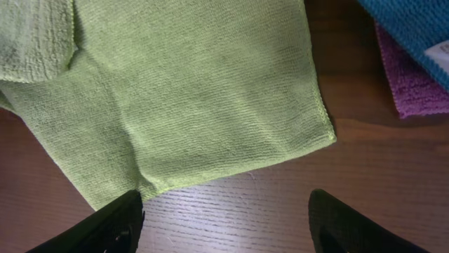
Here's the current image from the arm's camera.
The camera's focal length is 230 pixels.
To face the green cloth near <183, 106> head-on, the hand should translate 30 mm left and 13 mm up.
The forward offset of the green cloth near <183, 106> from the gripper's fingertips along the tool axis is 89 mm.
